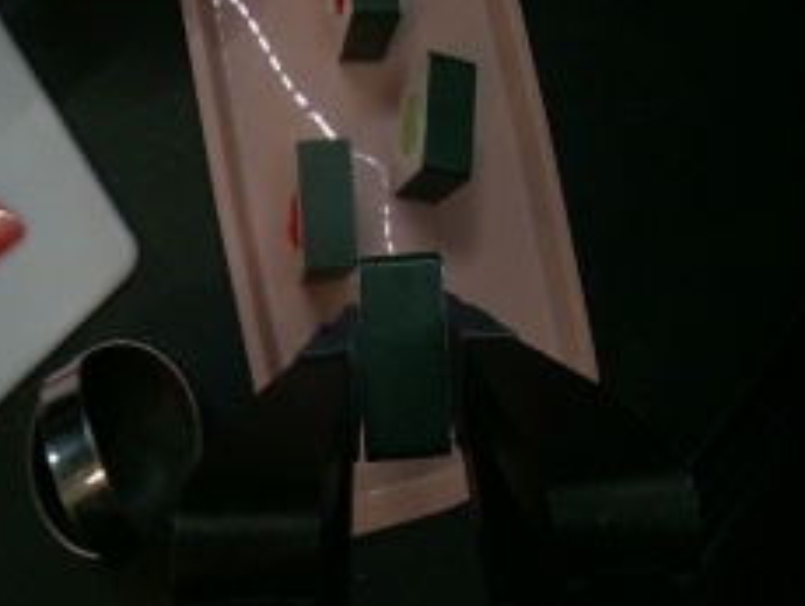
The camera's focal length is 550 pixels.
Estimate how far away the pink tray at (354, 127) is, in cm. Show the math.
Physical size ≈ 14.6 cm
Edges: (210, 158), (536, 90)
Size in pixels = sqrt((536 - 210)^2 + (158 - 90)^2) = 333 px
Depth = focal length * physical size / size in pixels = 550 * 14.6 / 333 = 24.1 cm
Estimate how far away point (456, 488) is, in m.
0.233
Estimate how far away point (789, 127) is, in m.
0.294
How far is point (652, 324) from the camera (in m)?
0.266
